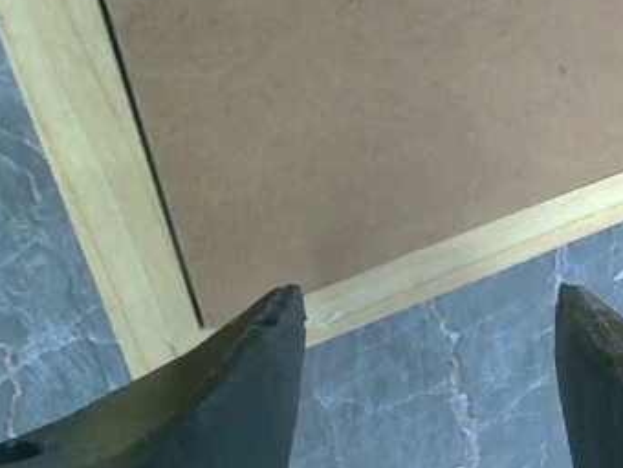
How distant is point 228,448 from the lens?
0.11m

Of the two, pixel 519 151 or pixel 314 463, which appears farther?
pixel 314 463

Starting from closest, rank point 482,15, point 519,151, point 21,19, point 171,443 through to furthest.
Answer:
point 171,443 → point 21,19 → point 482,15 → point 519,151

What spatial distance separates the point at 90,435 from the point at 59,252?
0.278 ft

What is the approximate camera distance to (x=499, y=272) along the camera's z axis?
0.21m

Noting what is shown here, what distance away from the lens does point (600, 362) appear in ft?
0.37

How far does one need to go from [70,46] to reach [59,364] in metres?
0.07

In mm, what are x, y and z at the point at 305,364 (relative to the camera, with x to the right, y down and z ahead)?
(-1, 32, 199)

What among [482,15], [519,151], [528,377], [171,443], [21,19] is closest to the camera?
[171,443]

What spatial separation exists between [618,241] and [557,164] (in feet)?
0.15

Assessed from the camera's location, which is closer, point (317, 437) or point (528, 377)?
point (317, 437)

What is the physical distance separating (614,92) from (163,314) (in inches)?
4.62

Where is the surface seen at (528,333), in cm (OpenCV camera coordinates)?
(6.3, 2.9, 22.5)

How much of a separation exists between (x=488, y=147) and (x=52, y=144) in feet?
0.30

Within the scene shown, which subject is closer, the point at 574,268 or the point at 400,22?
the point at 400,22

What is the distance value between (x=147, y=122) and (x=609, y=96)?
0.11 m

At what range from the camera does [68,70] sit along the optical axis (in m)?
0.14

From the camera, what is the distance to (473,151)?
179 millimetres

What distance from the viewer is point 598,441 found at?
11.6cm

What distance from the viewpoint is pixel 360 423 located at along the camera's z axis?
215mm

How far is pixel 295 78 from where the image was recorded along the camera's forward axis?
0.16 meters

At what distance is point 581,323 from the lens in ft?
0.42

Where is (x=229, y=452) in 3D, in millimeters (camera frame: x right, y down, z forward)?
(-10, 29, 108)
